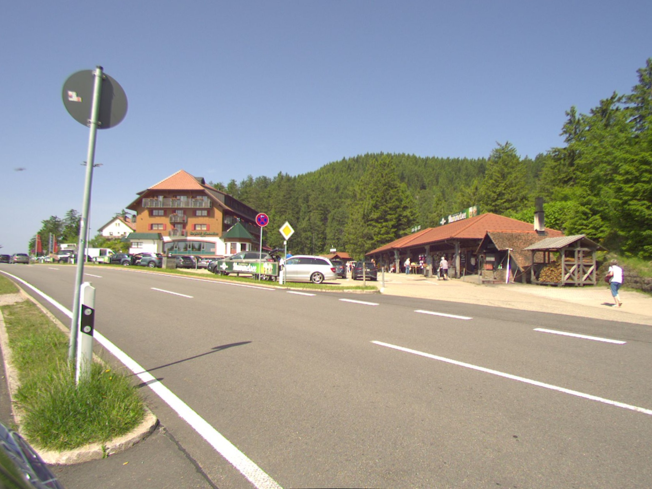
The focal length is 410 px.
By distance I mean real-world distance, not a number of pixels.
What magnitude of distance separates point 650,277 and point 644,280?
59 cm

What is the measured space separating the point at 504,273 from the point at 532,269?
2940 mm

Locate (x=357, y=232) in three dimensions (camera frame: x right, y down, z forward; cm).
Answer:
(578, -215, 7406)

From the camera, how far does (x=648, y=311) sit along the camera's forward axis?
13.2 meters

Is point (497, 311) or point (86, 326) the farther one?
point (497, 311)

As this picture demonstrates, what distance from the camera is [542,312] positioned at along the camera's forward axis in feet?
36.8

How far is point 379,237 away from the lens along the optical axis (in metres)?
72.0

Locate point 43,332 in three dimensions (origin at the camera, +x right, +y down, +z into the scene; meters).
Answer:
(-4.49, 1.36, 6.62)

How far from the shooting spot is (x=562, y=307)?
13530 mm

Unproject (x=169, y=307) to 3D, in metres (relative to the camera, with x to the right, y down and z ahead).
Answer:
(-4.12, 1.62, 10.91)

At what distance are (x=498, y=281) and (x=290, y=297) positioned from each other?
20.0 m

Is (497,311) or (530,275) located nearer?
(497,311)

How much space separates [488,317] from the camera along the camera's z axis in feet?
30.9

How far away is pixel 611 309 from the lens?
46.0 feet

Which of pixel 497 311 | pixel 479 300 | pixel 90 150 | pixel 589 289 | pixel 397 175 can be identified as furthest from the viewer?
pixel 397 175

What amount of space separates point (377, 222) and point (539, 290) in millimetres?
53103

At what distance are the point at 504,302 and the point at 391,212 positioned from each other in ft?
203

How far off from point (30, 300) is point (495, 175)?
68.6 m

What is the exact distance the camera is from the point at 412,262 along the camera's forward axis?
4890cm

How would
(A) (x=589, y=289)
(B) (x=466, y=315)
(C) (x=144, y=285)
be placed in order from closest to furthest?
(B) (x=466, y=315), (C) (x=144, y=285), (A) (x=589, y=289)

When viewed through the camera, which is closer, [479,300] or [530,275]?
[479,300]

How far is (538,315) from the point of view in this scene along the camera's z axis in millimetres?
10303

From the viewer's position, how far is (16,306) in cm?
1114
